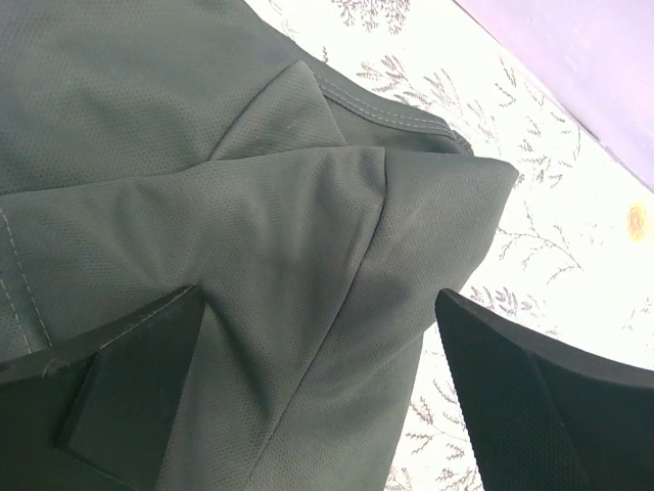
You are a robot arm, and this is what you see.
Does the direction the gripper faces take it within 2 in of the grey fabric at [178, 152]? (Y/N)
N.
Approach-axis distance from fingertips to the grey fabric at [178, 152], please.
About 0.032 m.
